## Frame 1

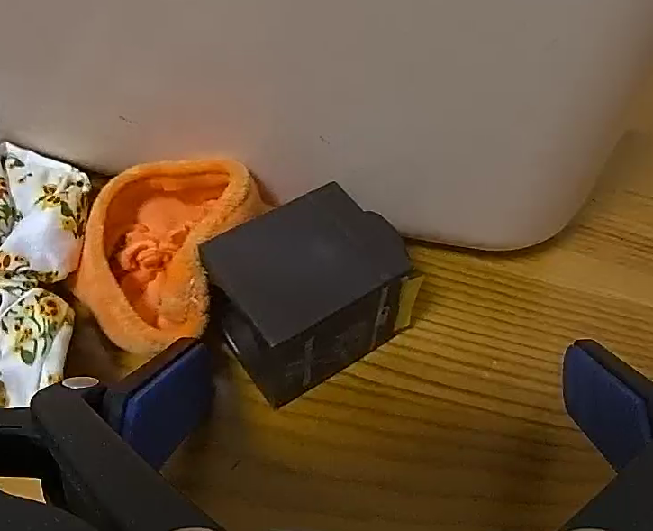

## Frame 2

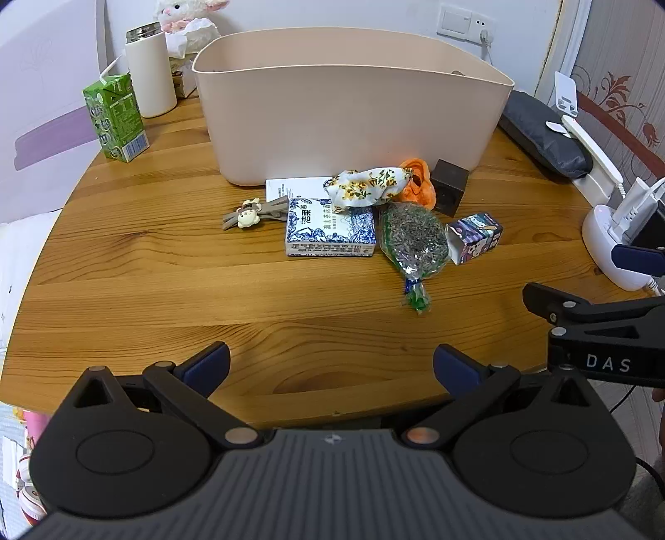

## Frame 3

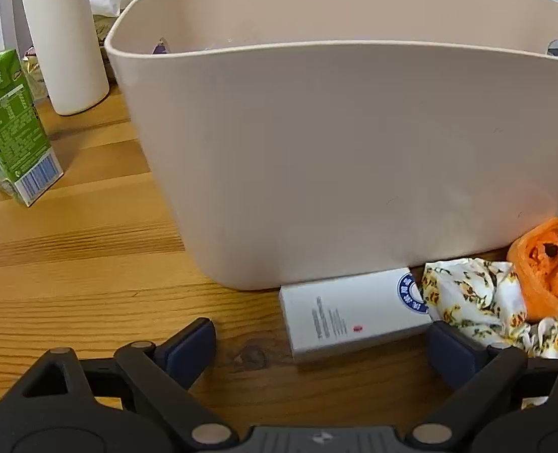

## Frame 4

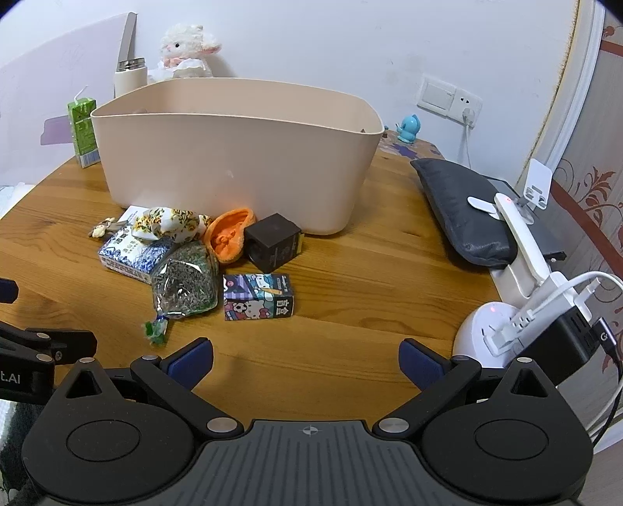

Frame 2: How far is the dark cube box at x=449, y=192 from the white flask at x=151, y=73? 440 mm
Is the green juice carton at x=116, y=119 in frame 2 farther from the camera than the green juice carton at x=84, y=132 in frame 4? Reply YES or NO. NO
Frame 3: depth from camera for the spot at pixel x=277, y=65 83 mm
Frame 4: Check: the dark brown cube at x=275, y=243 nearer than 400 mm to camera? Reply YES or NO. YES
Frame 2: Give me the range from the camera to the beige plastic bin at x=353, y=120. 222 mm
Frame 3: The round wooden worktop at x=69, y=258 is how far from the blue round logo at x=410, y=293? 188 mm
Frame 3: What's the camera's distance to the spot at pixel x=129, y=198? 231 mm
